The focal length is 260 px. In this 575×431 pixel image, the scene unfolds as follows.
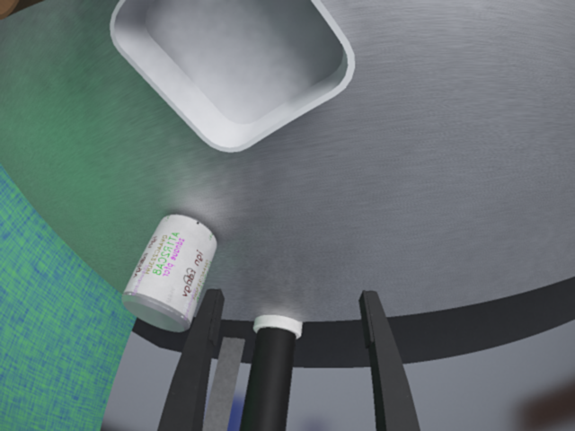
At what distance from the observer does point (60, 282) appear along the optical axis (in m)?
0.37

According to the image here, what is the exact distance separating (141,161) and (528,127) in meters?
0.35

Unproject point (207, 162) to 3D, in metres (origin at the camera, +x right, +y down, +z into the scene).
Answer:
(-0.069, -0.046, 0.214)

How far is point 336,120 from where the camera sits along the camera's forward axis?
0.17 m

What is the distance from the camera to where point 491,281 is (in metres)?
0.30

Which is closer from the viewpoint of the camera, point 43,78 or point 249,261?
point 43,78

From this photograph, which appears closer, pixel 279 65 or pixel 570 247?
pixel 279 65

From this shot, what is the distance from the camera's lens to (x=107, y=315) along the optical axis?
0.47 m

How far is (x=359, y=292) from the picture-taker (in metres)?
0.34

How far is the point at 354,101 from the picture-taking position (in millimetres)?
161

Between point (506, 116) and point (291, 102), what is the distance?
169 millimetres

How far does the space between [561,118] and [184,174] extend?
35.5cm

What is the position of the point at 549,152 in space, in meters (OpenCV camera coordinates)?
(0.245, -0.059, 0.146)

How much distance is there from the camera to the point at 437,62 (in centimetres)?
12.9

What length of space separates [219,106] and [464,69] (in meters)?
0.18

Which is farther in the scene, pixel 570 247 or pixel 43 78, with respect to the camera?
pixel 570 247

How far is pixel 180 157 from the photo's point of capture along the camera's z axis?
0.21m
